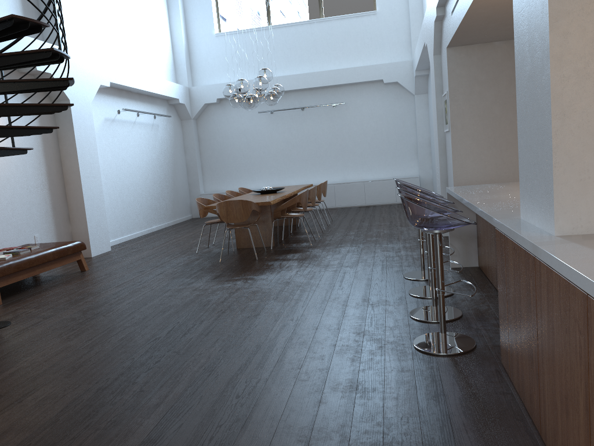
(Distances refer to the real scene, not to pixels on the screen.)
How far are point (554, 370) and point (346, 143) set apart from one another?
11254 millimetres

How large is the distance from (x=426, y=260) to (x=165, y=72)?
29.7ft

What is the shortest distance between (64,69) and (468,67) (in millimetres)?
4665

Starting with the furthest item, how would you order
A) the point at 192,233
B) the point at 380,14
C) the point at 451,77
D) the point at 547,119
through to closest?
the point at 380,14, the point at 192,233, the point at 451,77, the point at 547,119

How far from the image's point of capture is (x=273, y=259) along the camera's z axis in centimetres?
683

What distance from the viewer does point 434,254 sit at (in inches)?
155

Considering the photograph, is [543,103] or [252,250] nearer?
[543,103]

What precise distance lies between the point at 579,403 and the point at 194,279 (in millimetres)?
4856

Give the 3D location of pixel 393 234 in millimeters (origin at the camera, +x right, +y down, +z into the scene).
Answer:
(1508, 177, 8030)

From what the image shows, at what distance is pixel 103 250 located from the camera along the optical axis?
8.82 meters

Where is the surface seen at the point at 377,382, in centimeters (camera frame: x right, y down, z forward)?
(46, 91, 293)

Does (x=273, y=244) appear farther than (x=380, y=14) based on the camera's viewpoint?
No

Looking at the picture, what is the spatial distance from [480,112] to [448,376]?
14.6 ft

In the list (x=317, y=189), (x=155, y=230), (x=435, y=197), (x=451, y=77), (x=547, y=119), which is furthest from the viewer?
(x=155, y=230)

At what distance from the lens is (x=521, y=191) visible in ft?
9.17

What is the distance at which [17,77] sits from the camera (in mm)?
7446

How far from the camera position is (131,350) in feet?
12.5

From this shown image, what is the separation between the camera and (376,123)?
1273cm

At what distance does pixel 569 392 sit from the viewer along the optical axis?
1804 millimetres

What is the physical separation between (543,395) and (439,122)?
220 inches

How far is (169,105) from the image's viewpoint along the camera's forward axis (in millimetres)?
12639

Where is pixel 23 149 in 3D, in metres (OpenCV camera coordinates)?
(-2.89, -0.77, 5.43)

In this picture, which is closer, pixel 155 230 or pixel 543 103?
pixel 543 103
